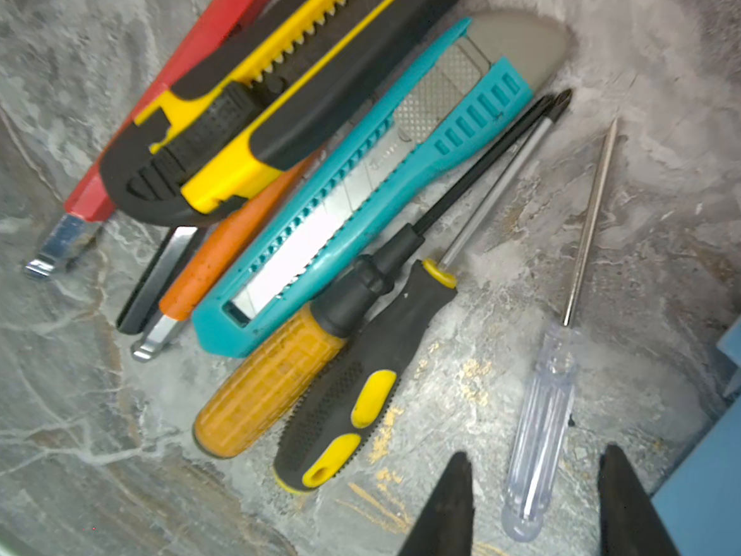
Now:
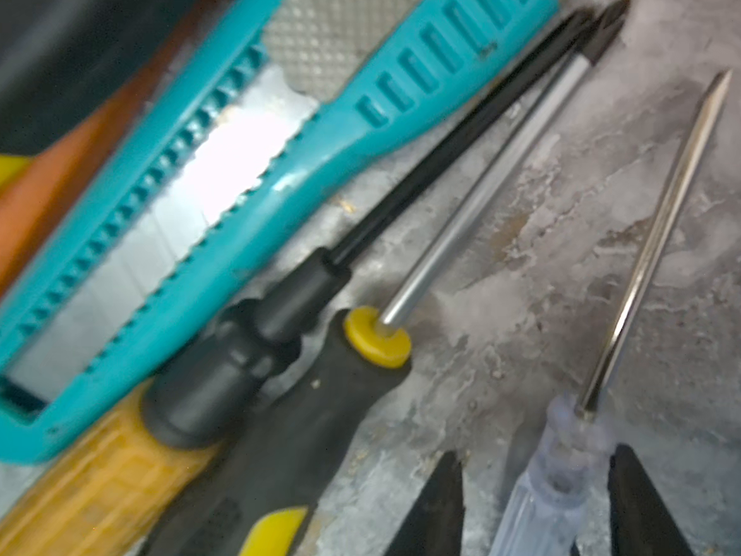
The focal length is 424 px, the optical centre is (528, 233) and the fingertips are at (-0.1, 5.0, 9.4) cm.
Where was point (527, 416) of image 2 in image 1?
[527, 336]
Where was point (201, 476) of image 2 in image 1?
[338, 355]
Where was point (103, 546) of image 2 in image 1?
[284, 392]
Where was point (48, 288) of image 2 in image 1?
[270, 243]
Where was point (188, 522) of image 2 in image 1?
[333, 375]
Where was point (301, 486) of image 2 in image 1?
[395, 356]
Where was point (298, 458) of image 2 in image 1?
[395, 337]
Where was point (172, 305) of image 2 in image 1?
[331, 254]
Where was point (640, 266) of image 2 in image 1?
[588, 233]
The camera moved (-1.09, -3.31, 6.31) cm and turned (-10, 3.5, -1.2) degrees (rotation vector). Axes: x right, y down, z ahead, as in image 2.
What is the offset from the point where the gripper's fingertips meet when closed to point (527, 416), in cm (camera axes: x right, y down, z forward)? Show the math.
In image 1: (527, 336)
Lens distortion: small
Corrected for the turn = (527, 336) rotated by (10, -3.5, 1.2) degrees = (500, 260)
Shift in y = 260 − 416 = -156 px
Pixels from centre = 260 − 233 = 27 px
Depth = (focal length × move down − pixels from centre × move ahead) ÷ shift = (424 × (-3.31) − 27 × 6.31) ÷ (-156) = (-1403.44 − 170.37) ÷ (-156) = -1573.81 ÷ (-156) = 10.1 cm
Right of the camera ≈ 0.0 cm
Down from the camera ≈ 4.1 cm
Offset = (right, down, depth) − fingertips = (0.0, 4.1, 10.1) − (-0.1, 5.0, 9.4) = (0.1, -0.9, 0.7) cm
Would closing now pinch that exact spot? maybe
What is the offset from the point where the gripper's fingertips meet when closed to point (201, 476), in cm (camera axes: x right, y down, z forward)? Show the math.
In image 1: (338, 355)
Lens distortion: small
Corrected for the turn = (338, 355) rotated by (10, -3.5, 1.2) degrees = (311, 276)
Shift in y = 276 − 476 = -200 px
Pixels from centre = 276 − 233 = 43 px
Depth = (focal length × move down − pixels from centre × move ahead) ÷ shift = (424 × (-3.31) − 43 × 6.31) ÷ (-200) = (-1403.44 − 271.33) ÷ (-200) = -1674.77 ÷ (-200) = 8.4 cm
Right of the camera ≈ -6.5 cm
Down from the camera ≈ 4.5 cm
Offset = (right, down, depth) − fingertips = (-6.5, 4.5, 8.4) − (-0.1, 5.0, 9.4) = (-6.4, -0.5, -1.0) cm
Would closing now pinch that exact spot? no
